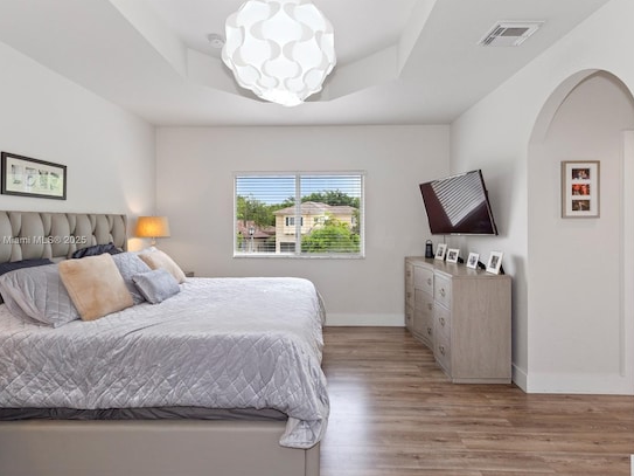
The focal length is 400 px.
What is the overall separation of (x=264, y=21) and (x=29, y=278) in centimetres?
192

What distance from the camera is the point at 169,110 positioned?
14.5 ft

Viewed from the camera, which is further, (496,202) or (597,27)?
(496,202)

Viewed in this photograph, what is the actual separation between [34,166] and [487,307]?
374cm

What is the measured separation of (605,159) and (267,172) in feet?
11.7

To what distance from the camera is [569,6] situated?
2.34 metres

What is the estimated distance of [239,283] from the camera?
3646mm

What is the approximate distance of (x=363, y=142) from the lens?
5.16 metres

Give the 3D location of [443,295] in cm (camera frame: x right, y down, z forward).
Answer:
(115, 52, 367)

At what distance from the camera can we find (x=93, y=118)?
3.75m

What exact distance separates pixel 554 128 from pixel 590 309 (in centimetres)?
143

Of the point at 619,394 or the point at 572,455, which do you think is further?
the point at 619,394

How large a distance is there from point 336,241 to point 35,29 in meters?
3.69

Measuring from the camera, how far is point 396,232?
17.1 feet

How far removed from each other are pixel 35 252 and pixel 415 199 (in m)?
4.08

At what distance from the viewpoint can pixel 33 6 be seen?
7.43ft

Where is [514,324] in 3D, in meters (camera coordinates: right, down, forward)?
(1.69, 0.74, 3.44)

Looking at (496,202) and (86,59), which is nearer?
(86,59)

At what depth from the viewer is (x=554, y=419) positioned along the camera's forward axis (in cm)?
274

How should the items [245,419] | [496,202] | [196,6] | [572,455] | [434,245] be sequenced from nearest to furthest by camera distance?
[245,419] → [572,455] → [196,6] → [496,202] → [434,245]

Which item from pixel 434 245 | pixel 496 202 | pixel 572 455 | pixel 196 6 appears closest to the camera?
pixel 572 455

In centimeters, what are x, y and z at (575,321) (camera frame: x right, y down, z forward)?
(201, 65, 314)

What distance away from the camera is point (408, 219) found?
5.19 meters
